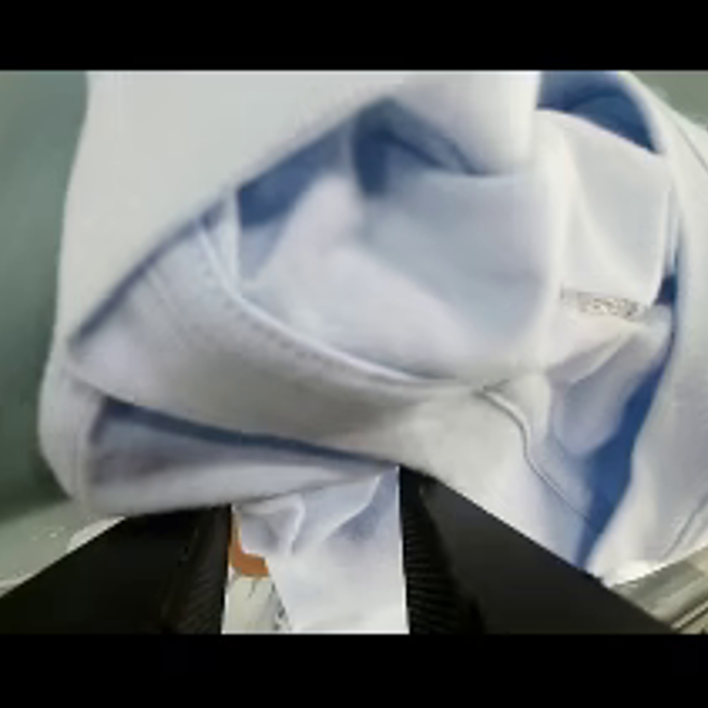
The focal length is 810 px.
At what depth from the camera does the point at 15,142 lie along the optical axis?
10.8cm

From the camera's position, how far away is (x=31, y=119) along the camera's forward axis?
10.7 centimetres

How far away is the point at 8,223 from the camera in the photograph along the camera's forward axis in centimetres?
11.2

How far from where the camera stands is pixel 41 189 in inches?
4.45

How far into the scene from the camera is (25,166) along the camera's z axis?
0.361 feet

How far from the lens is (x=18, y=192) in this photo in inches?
4.38

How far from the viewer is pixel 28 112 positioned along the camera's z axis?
10.7 centimetres

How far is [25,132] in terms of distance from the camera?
0.108 metres
